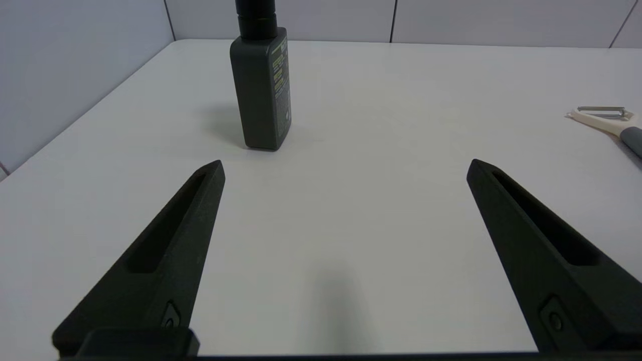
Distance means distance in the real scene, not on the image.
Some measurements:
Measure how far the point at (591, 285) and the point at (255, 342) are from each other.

About 168 mm apart.

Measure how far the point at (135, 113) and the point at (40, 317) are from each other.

About 261 mm apart.

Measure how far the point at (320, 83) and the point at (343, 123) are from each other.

About 112 mm apart.

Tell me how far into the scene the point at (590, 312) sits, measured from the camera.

About 66 mm.

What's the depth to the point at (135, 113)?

388 mm.

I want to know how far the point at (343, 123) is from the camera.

Roughly 373 mm.

